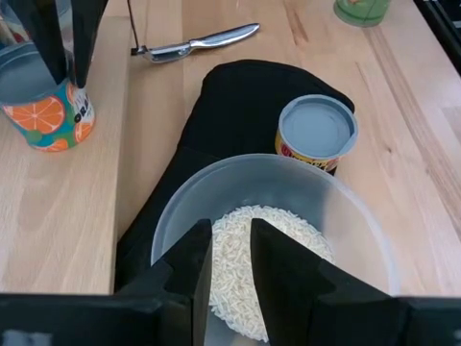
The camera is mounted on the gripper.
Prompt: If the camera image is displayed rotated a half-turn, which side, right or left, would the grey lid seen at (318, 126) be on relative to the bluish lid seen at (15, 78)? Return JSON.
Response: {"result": "left"}

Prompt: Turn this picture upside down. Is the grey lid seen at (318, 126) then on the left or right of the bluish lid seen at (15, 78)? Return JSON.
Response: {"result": "left"}

